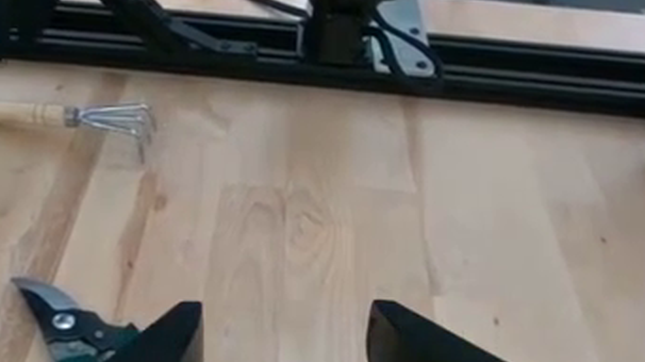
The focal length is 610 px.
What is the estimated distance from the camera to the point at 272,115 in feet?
1.641

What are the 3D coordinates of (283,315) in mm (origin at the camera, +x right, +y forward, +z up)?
(-24, 363, -81)

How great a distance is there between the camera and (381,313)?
0.099 metres

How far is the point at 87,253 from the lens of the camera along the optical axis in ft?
1.218

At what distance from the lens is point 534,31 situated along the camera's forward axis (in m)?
0.644

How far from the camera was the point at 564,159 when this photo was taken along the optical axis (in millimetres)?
513

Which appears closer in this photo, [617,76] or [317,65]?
[317,65]

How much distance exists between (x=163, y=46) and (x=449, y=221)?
27.0 cm

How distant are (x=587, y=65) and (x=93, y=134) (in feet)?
1.419

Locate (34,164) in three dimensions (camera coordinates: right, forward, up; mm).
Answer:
(-211, 420, 13)

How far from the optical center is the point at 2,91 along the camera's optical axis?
0.475 meters

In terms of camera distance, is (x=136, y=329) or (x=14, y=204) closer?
(x=136, y=329)

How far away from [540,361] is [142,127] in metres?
0.319

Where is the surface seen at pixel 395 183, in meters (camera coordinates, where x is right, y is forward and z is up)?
(0.051, 0.463, -0.003)

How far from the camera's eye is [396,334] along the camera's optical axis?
3.56 inches

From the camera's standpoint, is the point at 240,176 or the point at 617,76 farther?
the point at 617,76

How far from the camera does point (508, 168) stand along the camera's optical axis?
49.4cm

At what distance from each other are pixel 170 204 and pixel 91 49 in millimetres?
187

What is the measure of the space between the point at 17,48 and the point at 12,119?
0.311 feet

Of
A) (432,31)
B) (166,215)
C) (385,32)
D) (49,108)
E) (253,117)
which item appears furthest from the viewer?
(432,31)

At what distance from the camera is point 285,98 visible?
0.520m

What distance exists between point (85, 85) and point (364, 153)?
239mm

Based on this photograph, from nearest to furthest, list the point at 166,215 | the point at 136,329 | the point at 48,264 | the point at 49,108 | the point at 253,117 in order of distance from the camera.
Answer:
1. the point at 136,329
2. the point at 48,264
3. the point at 166,215
4. the point at 49,108
5. the point at 253,117
